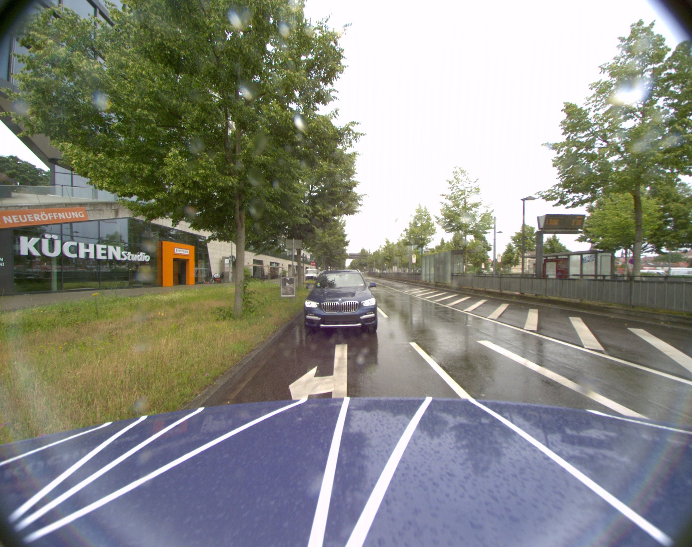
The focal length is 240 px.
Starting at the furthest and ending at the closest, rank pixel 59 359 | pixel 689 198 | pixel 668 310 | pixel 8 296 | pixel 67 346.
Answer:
pixel 689 198, pixel 8 296, pixel 668 310, pixel 67 346, pixel 59 359

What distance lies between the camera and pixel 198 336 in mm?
5247

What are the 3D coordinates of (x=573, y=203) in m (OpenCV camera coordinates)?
(8.13, -2.61, 8.74)

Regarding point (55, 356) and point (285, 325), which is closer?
point (55, 356)

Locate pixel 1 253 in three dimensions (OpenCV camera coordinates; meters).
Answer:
(-16.64, -1.08, 11.69)

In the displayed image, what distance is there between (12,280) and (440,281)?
85.4 feet

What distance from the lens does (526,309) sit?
9937 mm

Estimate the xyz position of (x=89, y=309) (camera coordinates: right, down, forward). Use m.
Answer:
(-7.75, 1.01, 7.30)

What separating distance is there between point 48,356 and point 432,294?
1713 centimetres

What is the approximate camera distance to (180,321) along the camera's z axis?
706 centimetres

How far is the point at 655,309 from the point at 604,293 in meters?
1.30

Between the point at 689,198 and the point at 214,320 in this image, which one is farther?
the point at 689,198

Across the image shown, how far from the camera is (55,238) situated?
13627 millimetres

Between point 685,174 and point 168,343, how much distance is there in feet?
43.0

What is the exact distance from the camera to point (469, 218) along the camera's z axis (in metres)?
15.9

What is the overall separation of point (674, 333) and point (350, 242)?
3223 centimetres

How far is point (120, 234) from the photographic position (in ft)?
203

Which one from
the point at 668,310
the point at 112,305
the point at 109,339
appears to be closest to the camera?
the point at 109,339

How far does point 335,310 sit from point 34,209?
18.3 m

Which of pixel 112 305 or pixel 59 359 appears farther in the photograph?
pixel 112 305

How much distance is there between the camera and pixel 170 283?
21931 mm

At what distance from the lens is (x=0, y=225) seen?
11.6 metres

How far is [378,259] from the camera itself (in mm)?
57066
